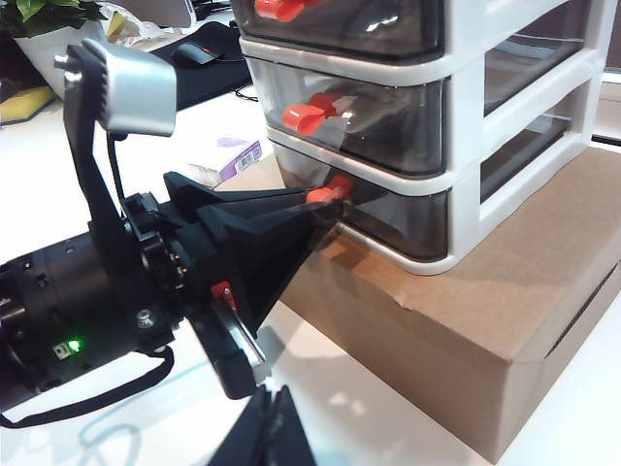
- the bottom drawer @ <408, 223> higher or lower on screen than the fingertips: higher
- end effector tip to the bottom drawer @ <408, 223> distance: 13 centimeters
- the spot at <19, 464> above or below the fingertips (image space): below
